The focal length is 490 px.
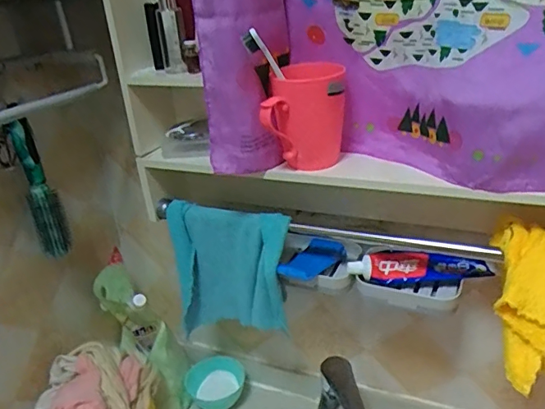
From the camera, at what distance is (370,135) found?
60.8 cm

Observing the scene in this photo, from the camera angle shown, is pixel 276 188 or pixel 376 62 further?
pixel 276 188

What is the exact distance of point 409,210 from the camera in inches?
26.05

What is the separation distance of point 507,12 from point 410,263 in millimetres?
300

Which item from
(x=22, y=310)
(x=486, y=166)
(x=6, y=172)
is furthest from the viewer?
(x=22, y=310)

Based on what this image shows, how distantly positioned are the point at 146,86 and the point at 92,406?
417mm

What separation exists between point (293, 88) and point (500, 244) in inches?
11.17

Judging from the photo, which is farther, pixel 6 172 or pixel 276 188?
pixel 276 188

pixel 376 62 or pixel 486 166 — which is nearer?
pixel 486 166

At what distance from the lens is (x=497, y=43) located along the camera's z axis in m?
0.452

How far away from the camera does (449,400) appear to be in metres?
0.747

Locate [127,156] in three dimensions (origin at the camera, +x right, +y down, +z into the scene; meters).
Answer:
(-0.243, -0.081, 0.834)

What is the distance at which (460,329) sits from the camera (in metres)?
0.688

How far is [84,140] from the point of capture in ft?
2.587

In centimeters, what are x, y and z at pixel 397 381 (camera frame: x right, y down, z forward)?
(20.0, 28.2, 77.6)

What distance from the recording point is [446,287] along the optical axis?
1.987 feet

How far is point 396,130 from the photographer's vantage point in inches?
22.91

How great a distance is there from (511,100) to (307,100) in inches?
7.86

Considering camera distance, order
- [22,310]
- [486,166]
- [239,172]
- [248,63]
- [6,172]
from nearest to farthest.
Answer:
[486,166] < [248,63] < [239,172] < [6,172] < [22,310]

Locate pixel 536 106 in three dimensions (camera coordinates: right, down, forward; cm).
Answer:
(24.1, -8.9, 44.0)

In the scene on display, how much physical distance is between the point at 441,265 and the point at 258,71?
0.323 m

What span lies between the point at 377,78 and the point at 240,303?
354 mm

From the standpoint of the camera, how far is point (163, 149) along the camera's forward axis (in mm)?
659
